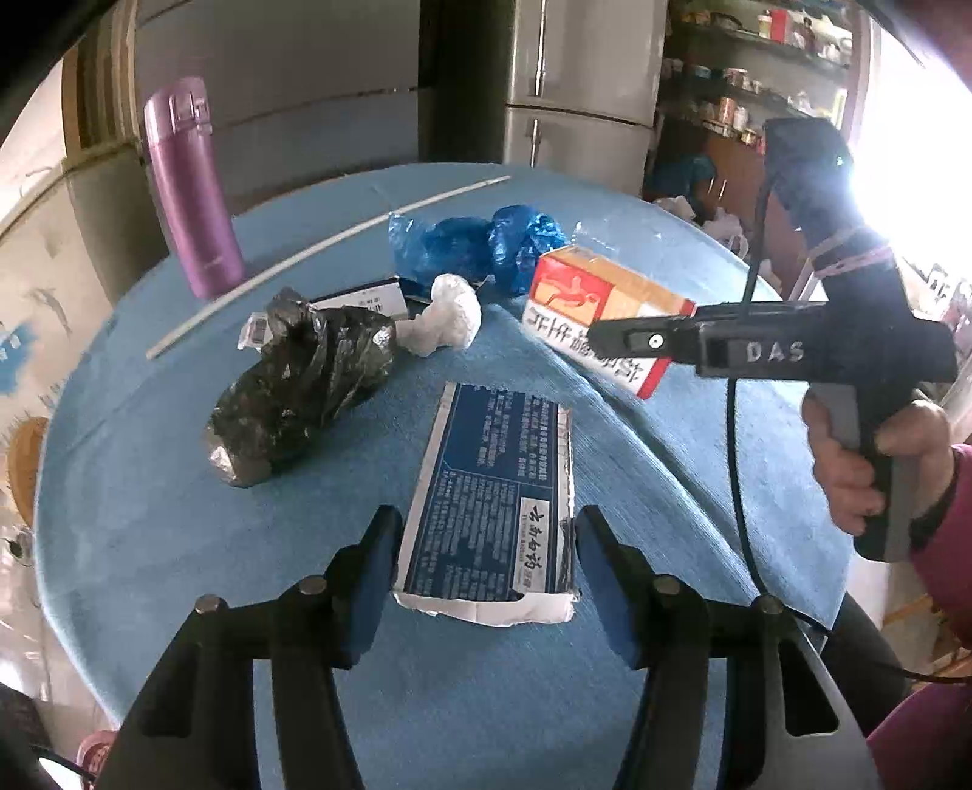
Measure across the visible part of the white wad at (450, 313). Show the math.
Real span ≈ 5.4 cm
Endpoints: (410, 352), (474, 291)
Apparent span = √((474 − 410)² + (352 − 291)²) = 88 px
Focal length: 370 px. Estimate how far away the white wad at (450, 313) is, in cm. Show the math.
Depth = focal length × real span / apparent span = 370 × 5.4 / 88 = 22.7 cm
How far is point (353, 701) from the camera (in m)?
0.106
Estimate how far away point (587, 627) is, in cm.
13.2
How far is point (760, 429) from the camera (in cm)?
20.5
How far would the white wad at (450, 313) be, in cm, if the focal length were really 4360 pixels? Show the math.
Depth = focal length × real span / apparent span = 4360 × 5.4 / 88 = 267.5 cm
